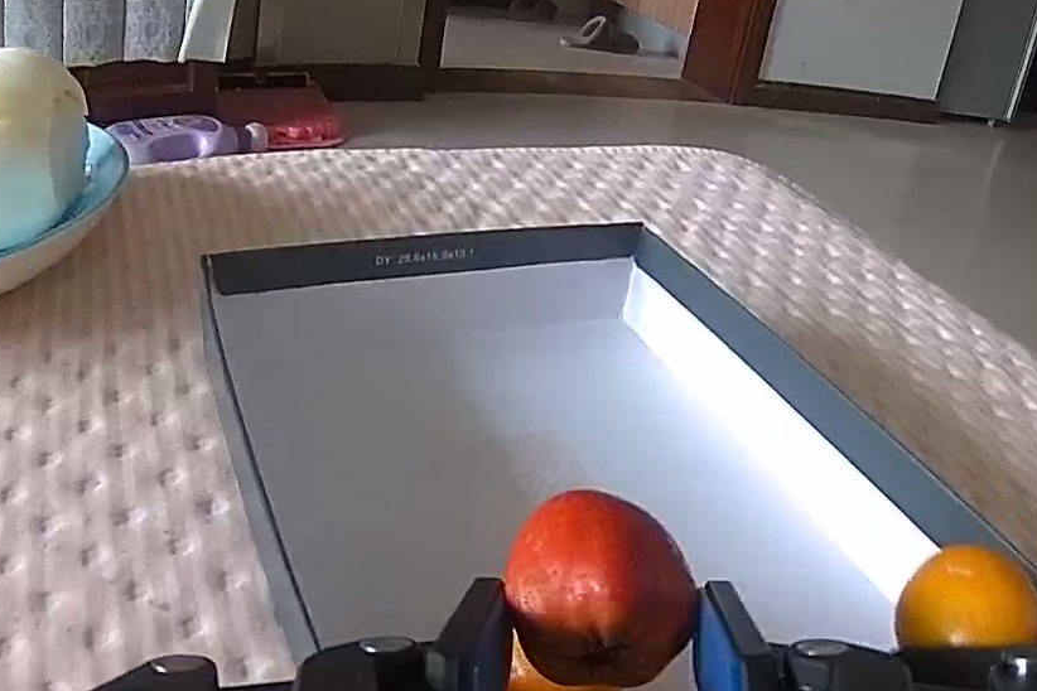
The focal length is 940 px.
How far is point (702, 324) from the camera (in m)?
0.342
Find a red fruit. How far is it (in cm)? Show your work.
Position in the image: (603, 597)
Endpoints: (601, 492), (601, 684)
Span in pixels = 684 - 492 = 192 px
Real span ≈ 3.1 cm
Distance from the camera = focal length * real span / span in pixels = 940 * 3.1 / 192 = 15.2 cm
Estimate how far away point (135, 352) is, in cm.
30.9
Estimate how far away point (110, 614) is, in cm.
21.2
